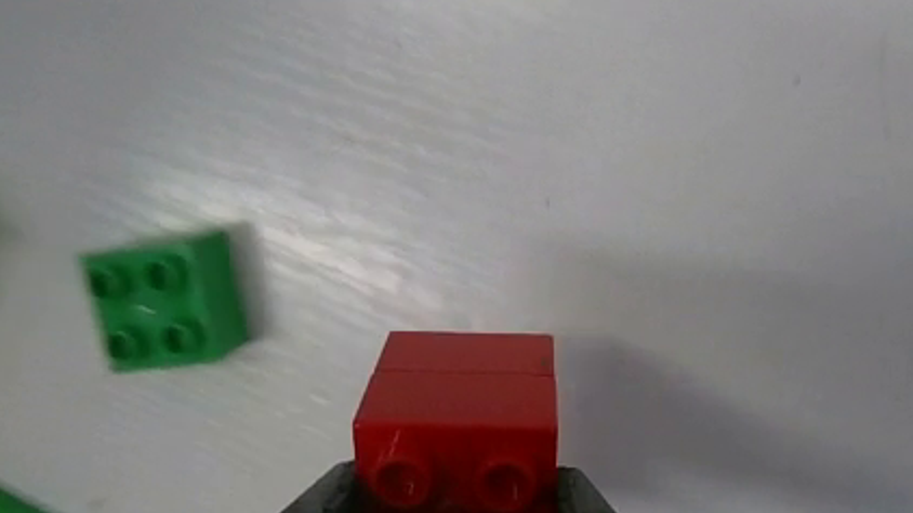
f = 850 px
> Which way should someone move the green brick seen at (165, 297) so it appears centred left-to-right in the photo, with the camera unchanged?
Right
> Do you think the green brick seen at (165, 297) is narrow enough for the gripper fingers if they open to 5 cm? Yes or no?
Yes
